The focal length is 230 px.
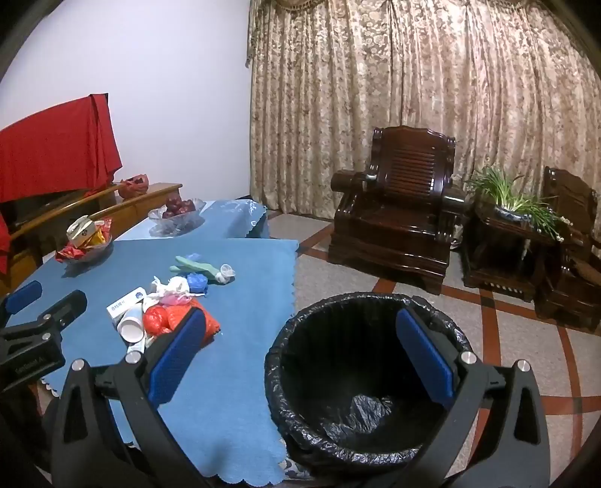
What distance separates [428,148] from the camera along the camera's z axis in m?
1.50

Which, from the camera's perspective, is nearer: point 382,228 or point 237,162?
point 382,228

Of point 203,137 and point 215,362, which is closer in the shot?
point 215,362

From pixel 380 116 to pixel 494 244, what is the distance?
4.592 feet

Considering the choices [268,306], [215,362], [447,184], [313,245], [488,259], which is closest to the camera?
[215,362]

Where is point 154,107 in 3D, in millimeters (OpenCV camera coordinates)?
(-1288, -1209, 1429)

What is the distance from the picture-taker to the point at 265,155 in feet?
8.38

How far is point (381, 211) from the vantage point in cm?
154.0

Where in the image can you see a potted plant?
[515, 203]

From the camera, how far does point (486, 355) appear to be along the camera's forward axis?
0.74 meters

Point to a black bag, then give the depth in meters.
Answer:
(361, 383), 0.472 meters

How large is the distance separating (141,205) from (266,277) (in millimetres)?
1336

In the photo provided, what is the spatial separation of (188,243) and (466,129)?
208.1 cm

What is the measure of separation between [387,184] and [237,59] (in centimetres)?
226.1

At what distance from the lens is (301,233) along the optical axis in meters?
2.09

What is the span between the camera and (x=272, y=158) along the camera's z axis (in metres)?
2.52

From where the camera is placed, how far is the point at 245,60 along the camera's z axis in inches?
81.52

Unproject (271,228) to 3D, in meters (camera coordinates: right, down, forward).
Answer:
(-0.292, -0.166, 2.202)

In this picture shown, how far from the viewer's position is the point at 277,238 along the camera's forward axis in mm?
2013
